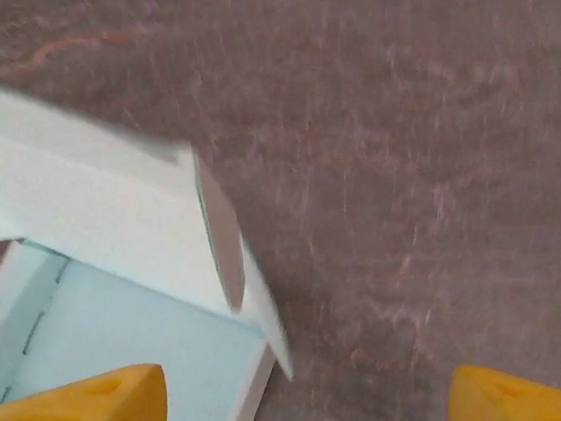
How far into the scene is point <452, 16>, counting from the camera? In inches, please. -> 11.5 inches
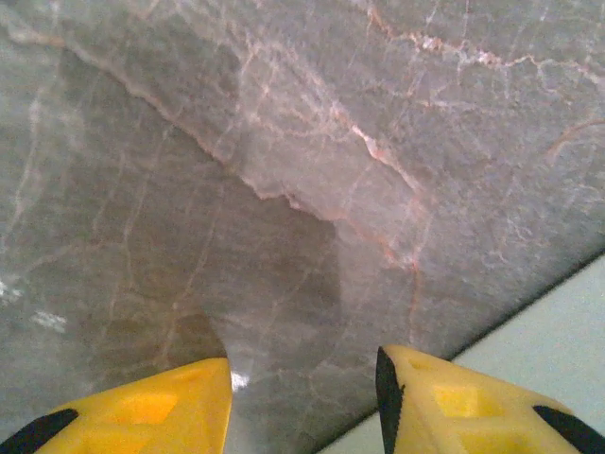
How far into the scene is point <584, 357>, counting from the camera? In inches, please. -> 4.2 inches
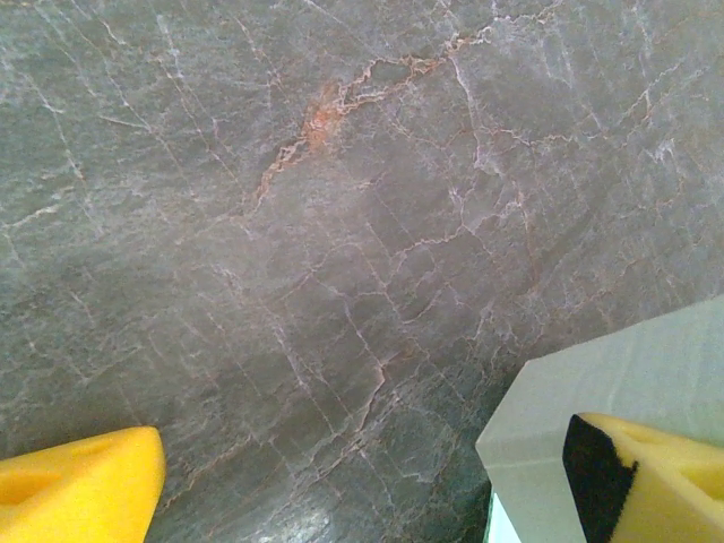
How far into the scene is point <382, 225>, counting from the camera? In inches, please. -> 5.3 inches
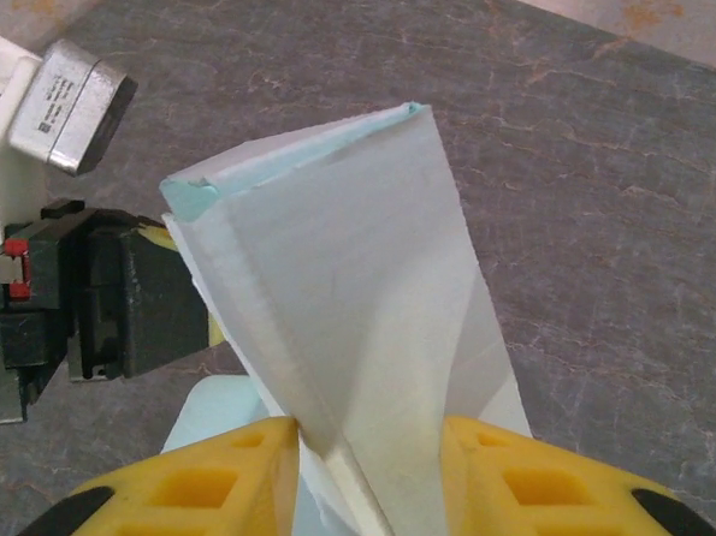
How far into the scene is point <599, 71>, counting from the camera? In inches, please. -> 16.2 inches
